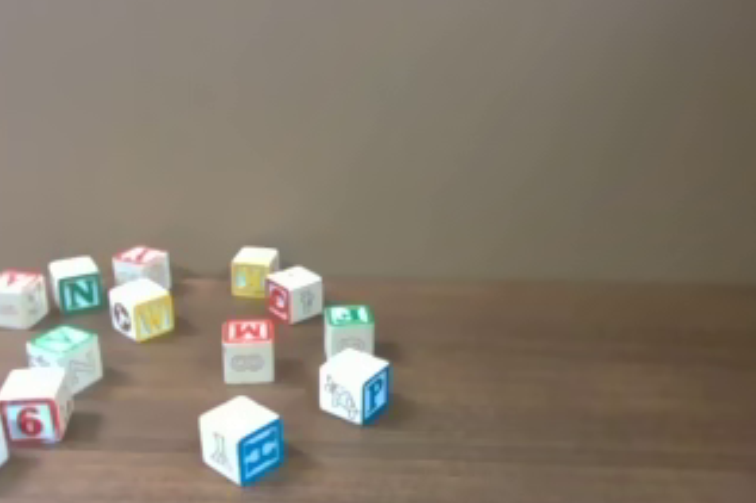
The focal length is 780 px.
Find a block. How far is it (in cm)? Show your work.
Location: (239, 425)
Endpoints: (207, 459), (280, 420)
Span in pixels = sqrt((280 - 207)**2 + (459 - 420)**2) = 83 px
Real span ~ 4.4 cm
Distance from the camera = focal length * real span / span in pixels = 780 * 4.4 / 83 = 41.3 cm
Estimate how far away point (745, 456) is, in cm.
43.8
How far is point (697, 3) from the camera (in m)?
0.571
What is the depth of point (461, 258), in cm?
64.3
